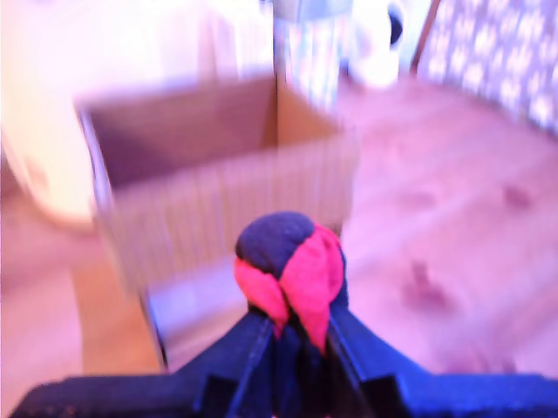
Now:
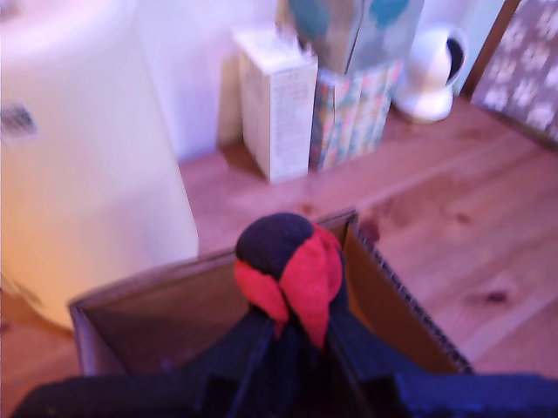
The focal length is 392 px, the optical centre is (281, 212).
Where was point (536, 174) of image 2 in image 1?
[469, 118]
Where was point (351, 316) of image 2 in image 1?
on the gripper
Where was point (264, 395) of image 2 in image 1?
on the gripper
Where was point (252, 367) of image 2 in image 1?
on the gripper
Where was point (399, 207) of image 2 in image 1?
hidden
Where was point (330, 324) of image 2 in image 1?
on the gripper
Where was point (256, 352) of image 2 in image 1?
on the gripper
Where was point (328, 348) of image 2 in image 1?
on the gripper
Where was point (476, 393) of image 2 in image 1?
on the gripper
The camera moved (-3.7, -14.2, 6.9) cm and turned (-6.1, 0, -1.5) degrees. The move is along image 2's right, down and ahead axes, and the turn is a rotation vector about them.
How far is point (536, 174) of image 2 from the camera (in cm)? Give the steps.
In image 1: (469, 118)
Lens distortion: small
With the camera's turn undone = (469, 118) rotated by (6.1, 0, 1.5) degrees = (478, 78)
Parallax in y = 78 - 174 = -96 px
Pixels from centre = 78 - 212 = -134 px
Depth = (focal length * move down - pixels from centre * move ahead) / parallax = (392 * (-14.2) - (-134) * 6.9) / (-96) = (-5566.4 - (-924.6)) / (-96) = -4641.8 / (-96) = 48.4 cm
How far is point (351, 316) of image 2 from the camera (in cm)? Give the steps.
In image 1: it moves with the camera, so can't triangulate
Depth by eye ≈ 10.5 cm
